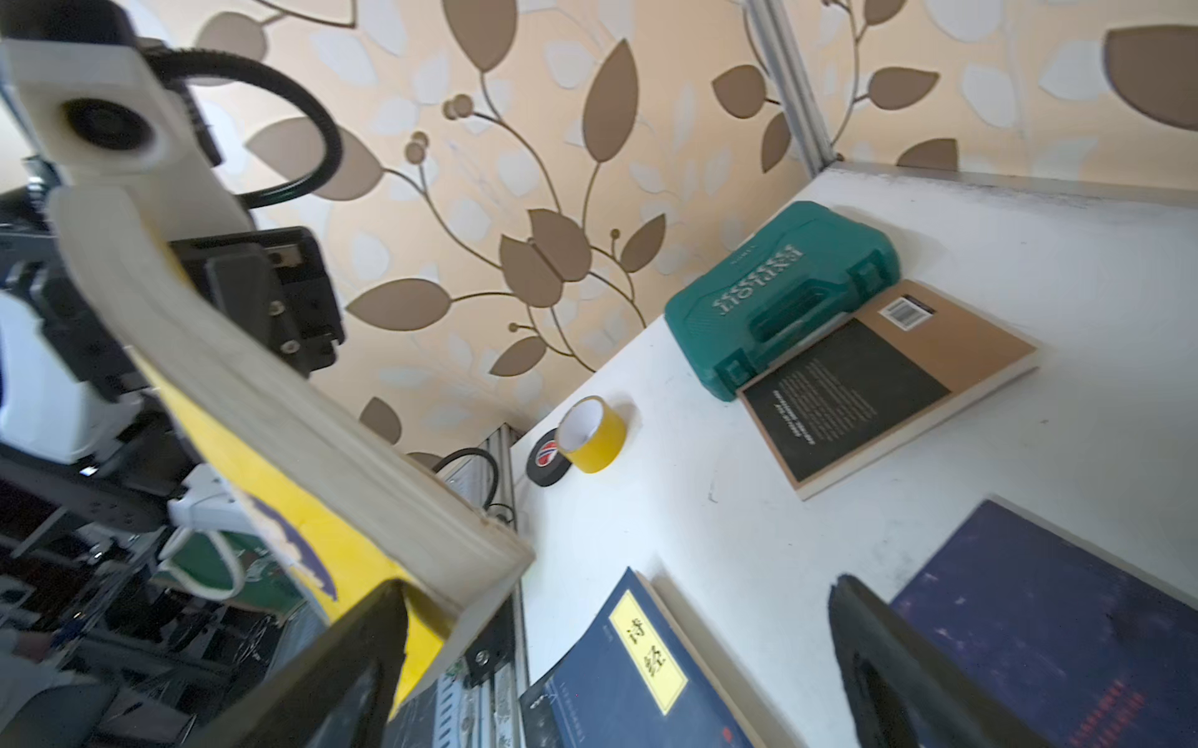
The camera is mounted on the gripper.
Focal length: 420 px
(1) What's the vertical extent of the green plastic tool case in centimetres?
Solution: Approximately 5.7 centimeters
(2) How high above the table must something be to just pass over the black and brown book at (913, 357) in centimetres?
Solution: Approximately 1.8 centimeters
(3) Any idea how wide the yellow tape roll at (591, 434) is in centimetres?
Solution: Approximately 8.5 centimeters
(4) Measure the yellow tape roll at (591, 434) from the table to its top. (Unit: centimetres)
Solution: Approximately 4.5 centimeters
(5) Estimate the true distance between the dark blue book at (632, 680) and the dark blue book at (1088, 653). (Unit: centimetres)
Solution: Approximately 28.1 centimeters
